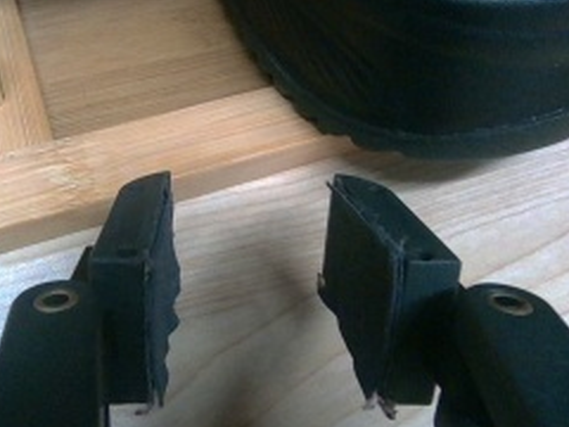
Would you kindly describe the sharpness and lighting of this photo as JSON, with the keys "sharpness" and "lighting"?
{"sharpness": "slightly soft and grainy", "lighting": "somewhat dim, with soft shadows"}

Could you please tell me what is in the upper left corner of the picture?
It is a light brown wooden item with a raised, frame-like border.

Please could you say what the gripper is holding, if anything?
Nothing; its jaws are open and empty.

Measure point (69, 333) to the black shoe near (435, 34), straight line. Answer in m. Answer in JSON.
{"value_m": 0.080}

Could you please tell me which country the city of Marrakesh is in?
Morocco

